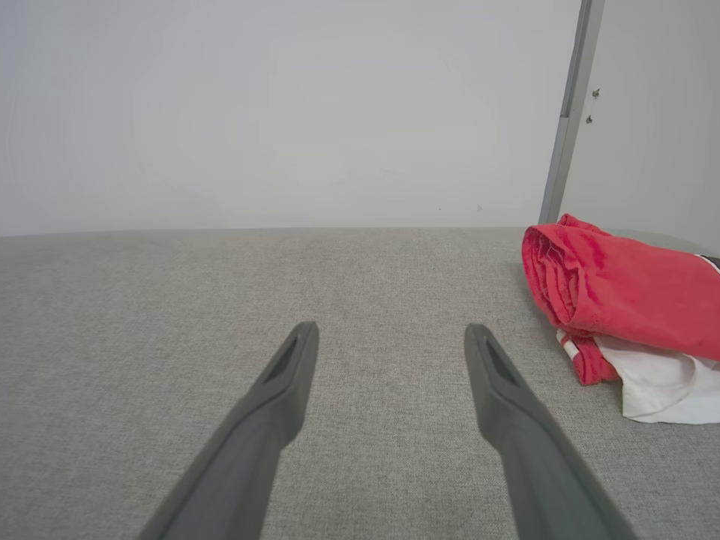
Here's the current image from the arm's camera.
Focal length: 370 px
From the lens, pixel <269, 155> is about 588mm away.
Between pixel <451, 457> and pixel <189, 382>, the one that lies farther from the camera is pixel <189, 382>.
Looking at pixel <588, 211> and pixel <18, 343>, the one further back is pixel <588, 211>.
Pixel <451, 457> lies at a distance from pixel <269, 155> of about 520mm.
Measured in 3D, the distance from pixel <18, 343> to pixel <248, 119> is 401mm.
